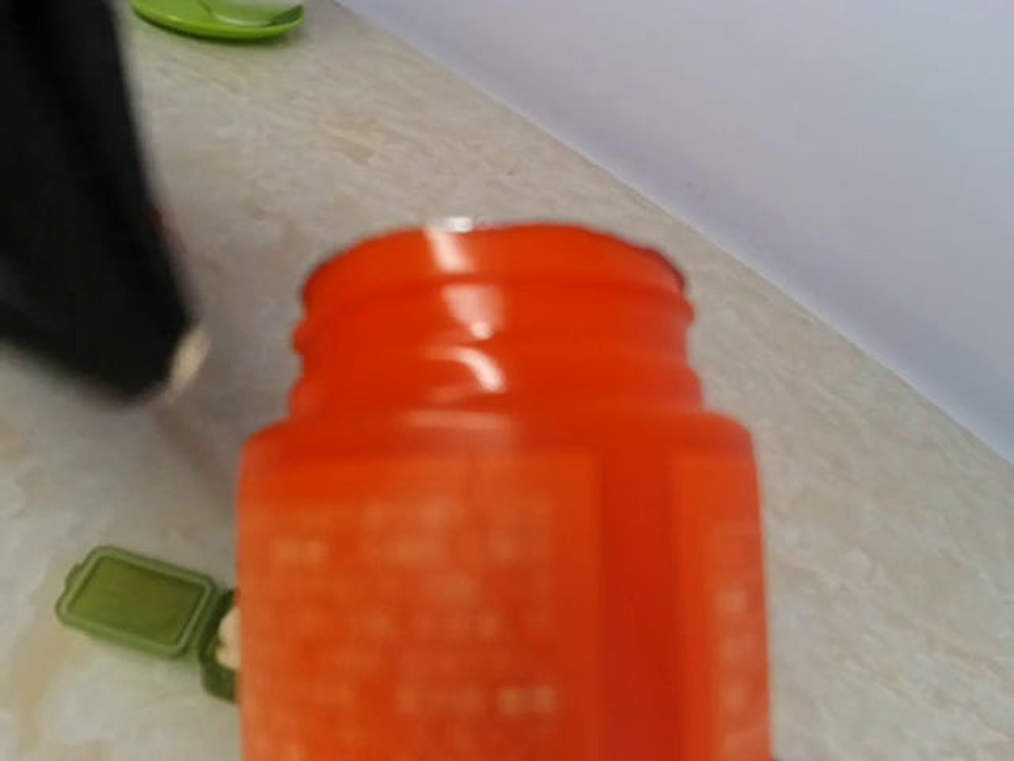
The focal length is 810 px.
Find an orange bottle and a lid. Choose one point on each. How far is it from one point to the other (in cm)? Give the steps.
Orange bottle: pixel (501, 543), depth ≈ 5.6 cm
Lid: pixel (143, 603), depth ≈ 21.1 cm
Difference across the image ≈ 11.2 cm
Depth difference = 21.1 − 5.6 = 15.5 cm
Straight-line distance = √(difference across the image² + depth difference²) = √(11.2² + 15.5²) = 19.1 cm
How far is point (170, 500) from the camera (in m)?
0.261
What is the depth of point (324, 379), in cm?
7.0
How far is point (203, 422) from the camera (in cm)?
29.1
